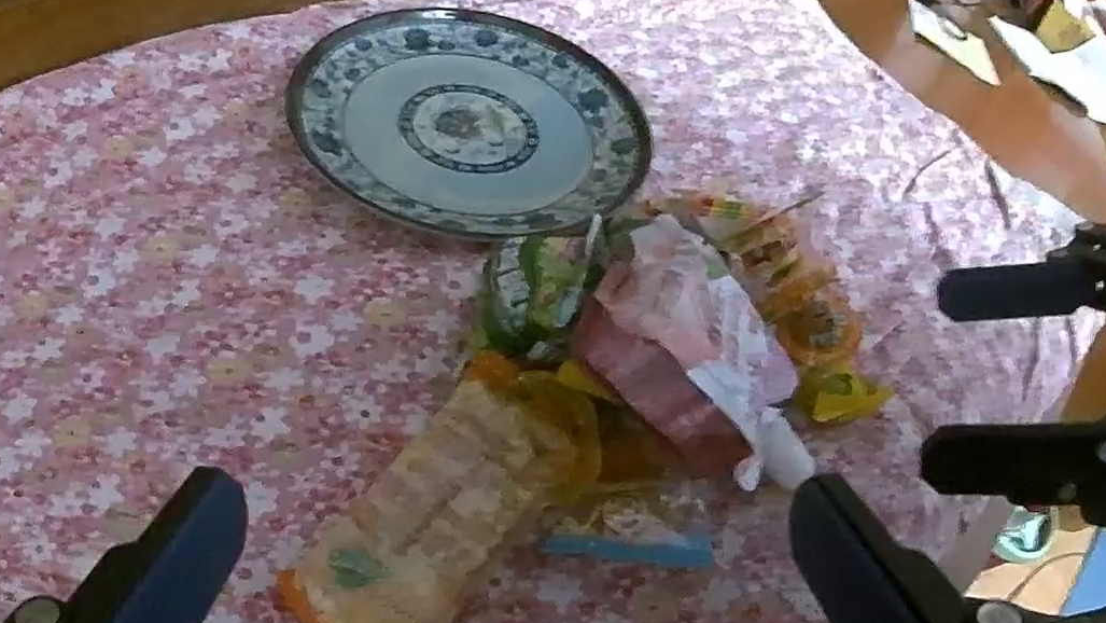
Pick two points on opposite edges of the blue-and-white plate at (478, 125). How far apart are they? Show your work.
Physical size ≈ 17.4 cm
Opposite edges: (290, 82), (648, 165)
Apparent size = sqrt((648 - 290)^2 + (165 - 82)^2) = 367 px
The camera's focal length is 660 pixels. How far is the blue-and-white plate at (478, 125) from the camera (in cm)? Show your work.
Depth = focal length * physical size / apparent size = 660 * 17.4 / 367 = 31.3 cm
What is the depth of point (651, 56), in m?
0.392
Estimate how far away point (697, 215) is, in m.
0.258
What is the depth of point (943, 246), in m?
0.327
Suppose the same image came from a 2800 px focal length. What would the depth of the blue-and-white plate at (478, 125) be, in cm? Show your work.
Depth = focal length * physical size / apparent size = 2800 * 17.4 / 367 = 132.8 cm
